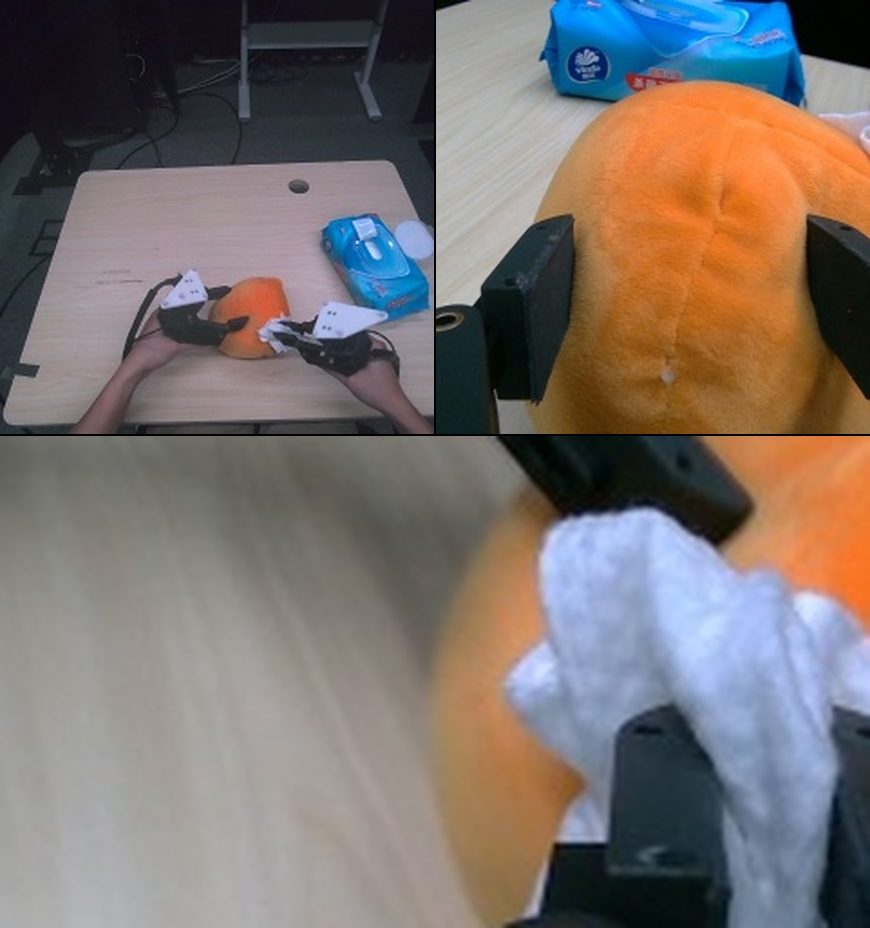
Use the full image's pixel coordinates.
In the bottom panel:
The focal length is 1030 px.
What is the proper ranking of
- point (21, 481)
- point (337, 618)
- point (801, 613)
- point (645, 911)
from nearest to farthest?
1. point (645, 911)
2. point (801, 613)
3. point (337, 618)
4. point (21, 481)

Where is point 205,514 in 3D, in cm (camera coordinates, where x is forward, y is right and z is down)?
(29.5, -5.9, -4.5)

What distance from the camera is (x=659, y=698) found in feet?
0.317

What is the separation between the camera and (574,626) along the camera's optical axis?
0.103 m

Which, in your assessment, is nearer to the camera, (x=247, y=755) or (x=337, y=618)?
(x=247, y=755)

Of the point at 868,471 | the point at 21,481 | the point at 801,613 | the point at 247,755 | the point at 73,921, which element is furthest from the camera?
the point at 21,481

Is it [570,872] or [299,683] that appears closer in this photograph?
[570,872]

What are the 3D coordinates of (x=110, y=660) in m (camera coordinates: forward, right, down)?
(0.257, -0.072, -0.005)

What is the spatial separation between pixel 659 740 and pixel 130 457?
10.08 inches

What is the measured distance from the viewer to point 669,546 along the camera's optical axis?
0.339 feet

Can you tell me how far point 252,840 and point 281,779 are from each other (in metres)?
0.016

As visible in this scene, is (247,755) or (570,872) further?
(247,755)

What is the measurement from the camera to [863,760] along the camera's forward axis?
0.084m

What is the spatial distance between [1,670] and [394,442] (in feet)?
0.411

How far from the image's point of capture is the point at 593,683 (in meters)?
0.100

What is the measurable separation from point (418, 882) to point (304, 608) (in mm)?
87

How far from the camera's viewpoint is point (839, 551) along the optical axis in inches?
4.42

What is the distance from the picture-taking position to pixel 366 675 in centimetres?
25.0

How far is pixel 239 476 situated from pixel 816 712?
0.244 metres

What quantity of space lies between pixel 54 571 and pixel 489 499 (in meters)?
0.112

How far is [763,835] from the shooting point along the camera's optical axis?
0.084 m

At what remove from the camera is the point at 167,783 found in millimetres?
230

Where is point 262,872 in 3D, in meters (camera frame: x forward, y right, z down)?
(0.213, -0.033, 0.038)
